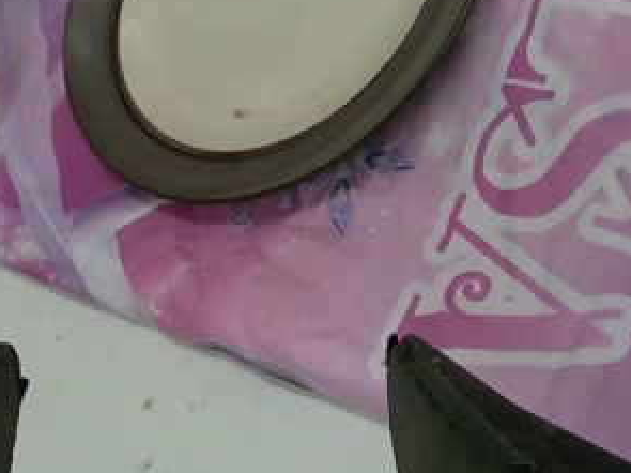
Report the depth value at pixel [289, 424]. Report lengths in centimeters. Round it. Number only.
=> 33
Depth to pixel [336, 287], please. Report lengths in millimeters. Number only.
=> 318
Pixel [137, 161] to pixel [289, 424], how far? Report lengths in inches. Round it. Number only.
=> 5
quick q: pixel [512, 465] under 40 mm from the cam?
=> no
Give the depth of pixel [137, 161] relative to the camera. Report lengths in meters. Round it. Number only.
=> 0.37
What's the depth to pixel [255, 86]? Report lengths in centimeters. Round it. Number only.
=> 37
